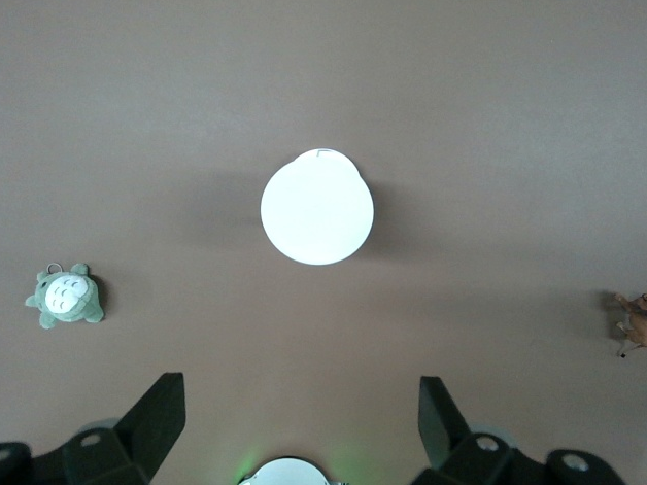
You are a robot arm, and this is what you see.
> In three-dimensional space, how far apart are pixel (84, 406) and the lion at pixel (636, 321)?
919 mm
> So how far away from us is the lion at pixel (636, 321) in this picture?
604 mm
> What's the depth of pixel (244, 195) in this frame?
626 mm
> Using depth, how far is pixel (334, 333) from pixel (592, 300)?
426 mm
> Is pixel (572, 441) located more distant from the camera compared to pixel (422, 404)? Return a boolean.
true
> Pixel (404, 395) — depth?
673 mm
